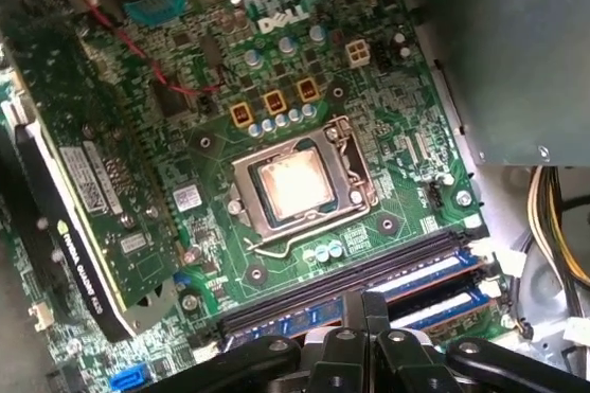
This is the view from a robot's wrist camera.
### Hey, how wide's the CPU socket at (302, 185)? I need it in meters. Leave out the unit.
0.051

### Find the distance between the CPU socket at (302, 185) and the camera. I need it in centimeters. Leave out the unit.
21.8

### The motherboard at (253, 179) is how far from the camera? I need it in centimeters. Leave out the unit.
21.9

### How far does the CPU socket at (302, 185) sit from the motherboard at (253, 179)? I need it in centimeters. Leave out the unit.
2.6

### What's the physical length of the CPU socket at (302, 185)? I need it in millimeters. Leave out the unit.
73

